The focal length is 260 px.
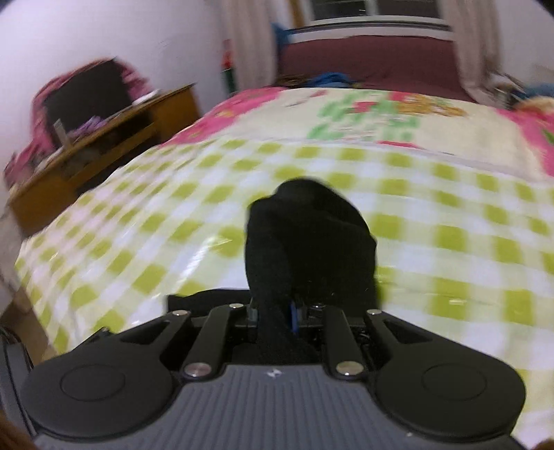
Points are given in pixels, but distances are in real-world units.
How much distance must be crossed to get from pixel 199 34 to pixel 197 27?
83mm

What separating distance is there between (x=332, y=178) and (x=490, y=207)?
32.0 centimetres

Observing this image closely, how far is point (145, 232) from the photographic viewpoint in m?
0.478

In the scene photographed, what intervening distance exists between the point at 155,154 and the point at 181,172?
0.331 metres

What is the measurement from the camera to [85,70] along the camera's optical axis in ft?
3.442

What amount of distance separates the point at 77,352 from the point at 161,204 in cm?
53.7

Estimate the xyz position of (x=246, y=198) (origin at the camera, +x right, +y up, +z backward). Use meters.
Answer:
(-0.051, 0.063, -0.470)

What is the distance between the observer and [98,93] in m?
1.162

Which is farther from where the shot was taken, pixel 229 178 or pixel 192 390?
pixel 229 178

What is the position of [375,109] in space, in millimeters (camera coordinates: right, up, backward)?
(339, 412, -746)

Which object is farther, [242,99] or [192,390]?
[242,99]

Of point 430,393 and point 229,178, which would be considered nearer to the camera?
point 430,393

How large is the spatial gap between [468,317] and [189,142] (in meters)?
0.920

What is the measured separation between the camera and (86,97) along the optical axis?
3.610 feet

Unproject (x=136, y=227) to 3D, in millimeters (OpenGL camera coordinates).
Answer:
(-297, 11, -500)

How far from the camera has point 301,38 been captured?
1775 millimetres

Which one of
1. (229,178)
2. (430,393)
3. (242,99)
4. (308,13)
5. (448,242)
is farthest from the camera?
(308,13)

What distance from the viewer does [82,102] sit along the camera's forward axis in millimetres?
1088

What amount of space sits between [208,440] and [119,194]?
31.38 inches

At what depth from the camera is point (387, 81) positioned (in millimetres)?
1548

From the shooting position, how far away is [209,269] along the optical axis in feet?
1.187

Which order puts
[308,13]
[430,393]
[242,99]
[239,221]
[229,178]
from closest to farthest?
[430,393] → [239,221] → [229,178] → [242,99] → [308,13]

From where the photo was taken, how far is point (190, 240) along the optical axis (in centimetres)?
42.1
